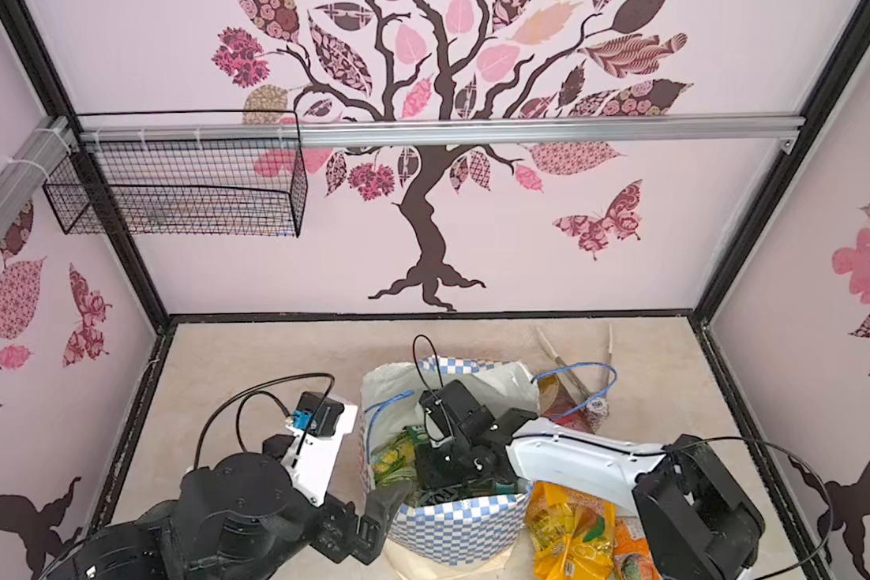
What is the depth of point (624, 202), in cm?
109.4
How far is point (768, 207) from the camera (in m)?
1.037
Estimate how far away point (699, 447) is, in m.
0.533
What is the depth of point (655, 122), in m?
0.942
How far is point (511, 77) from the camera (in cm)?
89.5
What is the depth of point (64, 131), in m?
0.879
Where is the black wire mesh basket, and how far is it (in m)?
(193, 168), 0.957 m
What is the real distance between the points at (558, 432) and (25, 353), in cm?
77.4
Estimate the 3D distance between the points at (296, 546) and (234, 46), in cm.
75.0
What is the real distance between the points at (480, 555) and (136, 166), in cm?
83.2
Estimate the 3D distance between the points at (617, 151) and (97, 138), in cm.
87.3
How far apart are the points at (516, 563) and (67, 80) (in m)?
1.024
